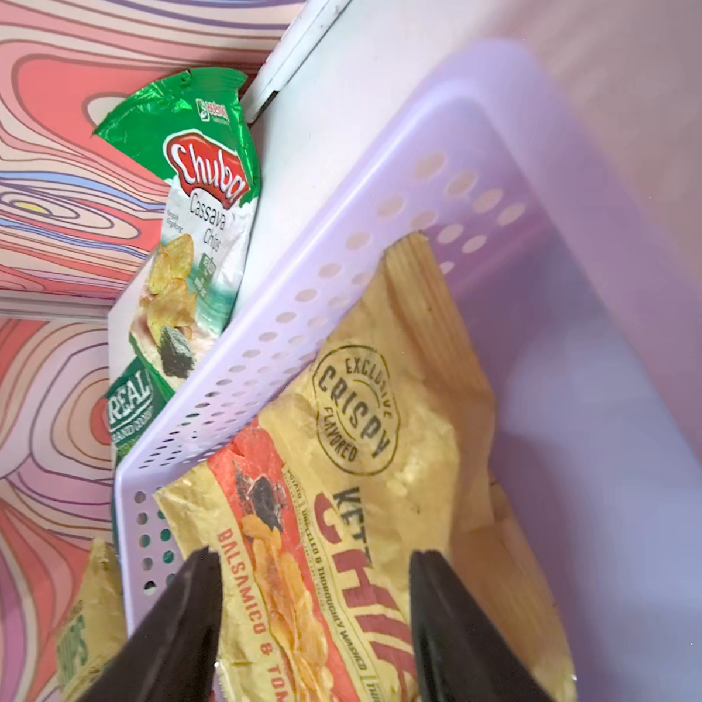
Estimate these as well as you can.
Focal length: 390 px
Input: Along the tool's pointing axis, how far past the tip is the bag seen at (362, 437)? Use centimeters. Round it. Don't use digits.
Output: Five centimetres.
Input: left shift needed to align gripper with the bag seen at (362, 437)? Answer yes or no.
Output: No.
